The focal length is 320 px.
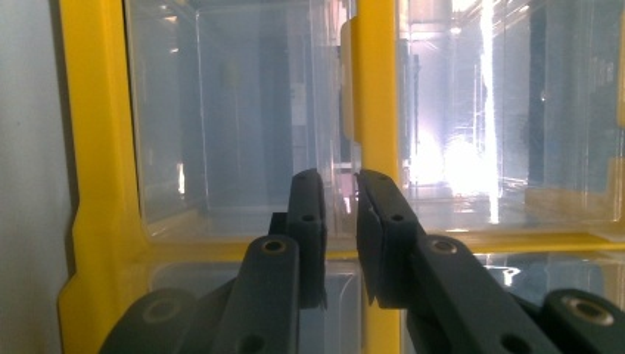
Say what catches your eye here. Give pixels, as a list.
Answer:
- clear drawer (243, 117)

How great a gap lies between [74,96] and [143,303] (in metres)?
0.086

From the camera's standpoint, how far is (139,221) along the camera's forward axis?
117 mm

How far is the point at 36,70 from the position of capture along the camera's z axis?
0.104m

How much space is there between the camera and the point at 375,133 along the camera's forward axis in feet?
0.351

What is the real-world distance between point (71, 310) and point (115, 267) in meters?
0.021

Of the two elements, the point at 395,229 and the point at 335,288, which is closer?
the point at 395,229

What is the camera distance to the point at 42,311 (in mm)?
103

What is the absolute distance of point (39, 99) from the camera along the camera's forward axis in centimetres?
10.5

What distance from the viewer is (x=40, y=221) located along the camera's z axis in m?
0.104

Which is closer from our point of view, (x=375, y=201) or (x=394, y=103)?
(x=375, y=201)

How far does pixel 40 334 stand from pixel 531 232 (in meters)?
0.166

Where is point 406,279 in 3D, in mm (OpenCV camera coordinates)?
(22, 24, 74)

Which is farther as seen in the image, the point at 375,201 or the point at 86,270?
the point at 86,270

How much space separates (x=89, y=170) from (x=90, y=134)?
1.2 centimetres

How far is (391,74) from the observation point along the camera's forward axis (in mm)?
106

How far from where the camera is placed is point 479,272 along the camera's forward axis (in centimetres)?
6.2

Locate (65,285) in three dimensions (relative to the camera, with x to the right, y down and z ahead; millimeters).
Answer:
(-86, 38, 110)
